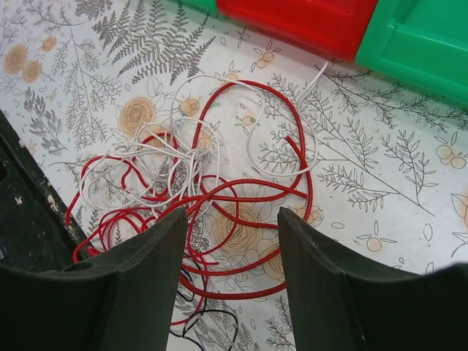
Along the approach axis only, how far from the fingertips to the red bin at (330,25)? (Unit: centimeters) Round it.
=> 12 cm
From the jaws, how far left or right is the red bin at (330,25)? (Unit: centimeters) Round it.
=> right: 6 cm
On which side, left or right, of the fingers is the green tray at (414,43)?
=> right
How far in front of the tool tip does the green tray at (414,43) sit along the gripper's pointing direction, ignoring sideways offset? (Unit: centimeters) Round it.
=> 9 cm
